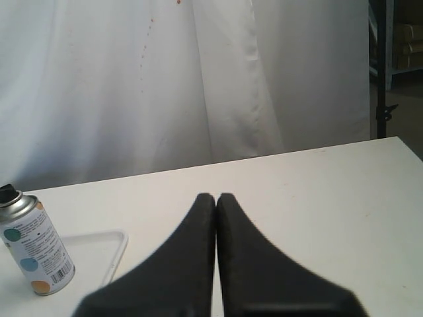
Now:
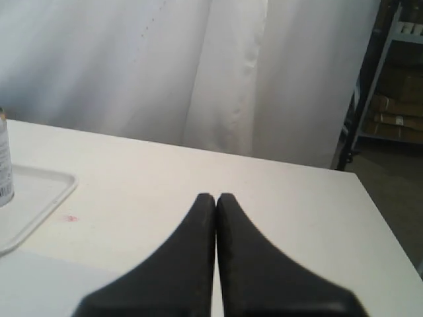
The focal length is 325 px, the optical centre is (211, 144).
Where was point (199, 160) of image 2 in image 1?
[233, 173]
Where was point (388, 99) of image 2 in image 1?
[411, 26]
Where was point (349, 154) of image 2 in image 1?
[385, 111]
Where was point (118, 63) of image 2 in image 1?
[128, 101]
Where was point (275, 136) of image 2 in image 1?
[302, 118]
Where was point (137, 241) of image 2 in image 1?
hidden
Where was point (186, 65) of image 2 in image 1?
[192, 81]
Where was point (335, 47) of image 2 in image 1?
[335, 10]
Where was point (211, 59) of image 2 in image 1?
[214, 67]
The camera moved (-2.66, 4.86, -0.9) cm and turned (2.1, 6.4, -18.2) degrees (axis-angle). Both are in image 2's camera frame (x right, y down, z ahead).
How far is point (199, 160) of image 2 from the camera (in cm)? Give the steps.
Match in image 1: (233, 173)
Lens distortion: small
Without the rotation = (233, 173) rotated by (-2.1, -6.4, 18.2) degrees = (185, 185)
Parallax in y = 185 - 160 = 25 px
Pixels from centre = 185 - 144 = 41 px
Depth = (focal length * move down - pixels from centre * move ahead) / parallax = (325 * 4.86 - 41 * (-0.9)) / 25 = (1579.5 - (-36.9)) / 25 = 1616.4 / 25 = 64.7 cm
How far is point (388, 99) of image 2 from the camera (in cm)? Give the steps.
Match in image 1: (411, 26)
Lens distortion: small
Without the rotation = (411, 26) rotated by (-2.1, -6.4, 18.2) degrees = (385, 104)
Parallax in y = 104 - 99 = 5 px, too small to triangulate
Depth by eye ≈ 312.9 cm
